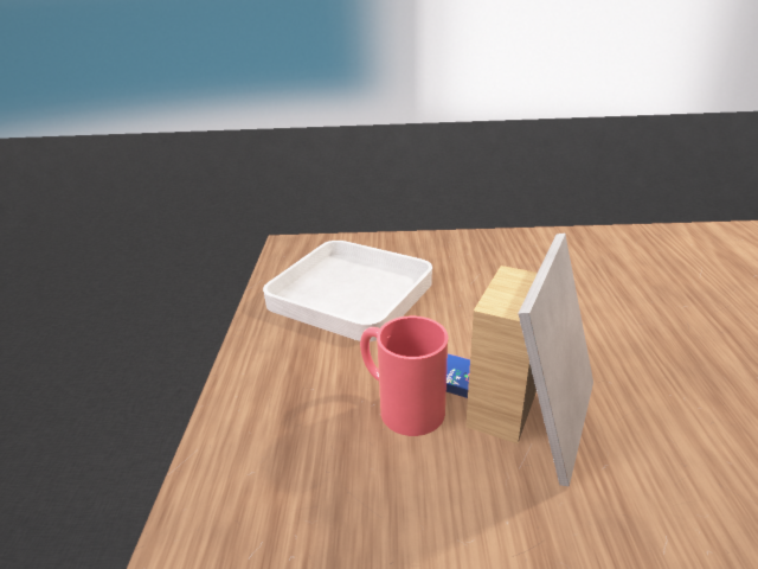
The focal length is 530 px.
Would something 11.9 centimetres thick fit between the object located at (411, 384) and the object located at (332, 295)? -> No
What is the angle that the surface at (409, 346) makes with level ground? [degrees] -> Approx. 90°
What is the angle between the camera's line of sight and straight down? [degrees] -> Approx. 59°
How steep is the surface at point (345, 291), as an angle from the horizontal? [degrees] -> Approx. 0°
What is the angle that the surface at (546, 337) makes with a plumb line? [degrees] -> Approx. 18°
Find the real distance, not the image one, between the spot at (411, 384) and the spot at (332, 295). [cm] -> Approx. 29.3 centimetres
